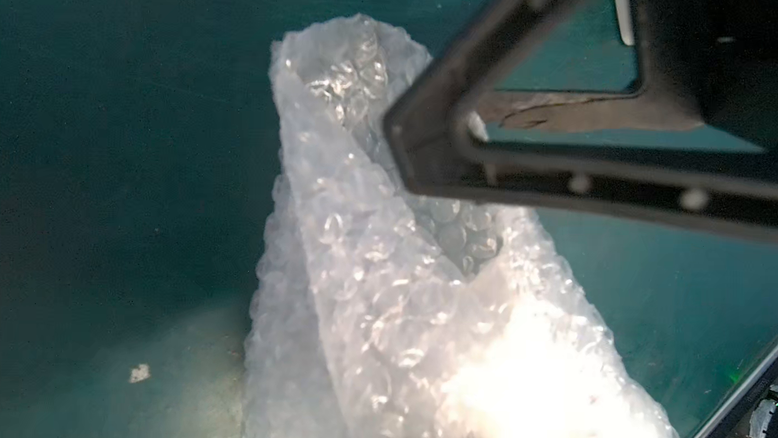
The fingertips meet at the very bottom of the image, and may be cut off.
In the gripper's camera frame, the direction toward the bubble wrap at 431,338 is up.
